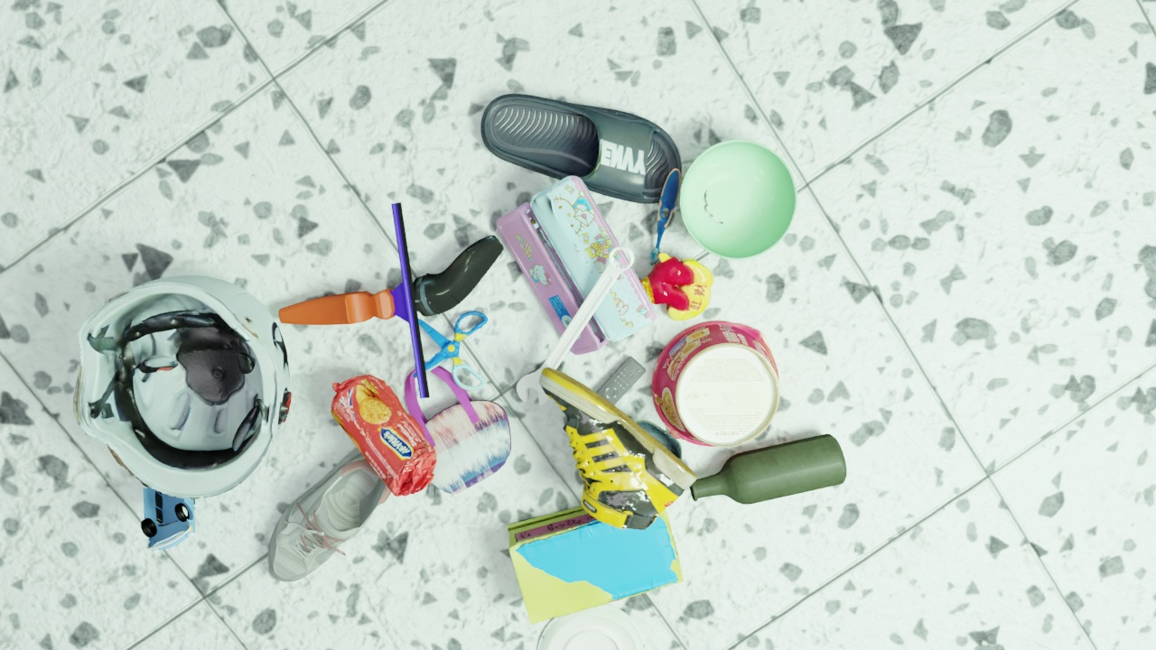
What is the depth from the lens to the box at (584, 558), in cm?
113.1
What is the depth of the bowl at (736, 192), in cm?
107.1
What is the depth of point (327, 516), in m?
1.048
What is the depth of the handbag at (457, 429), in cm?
110.3
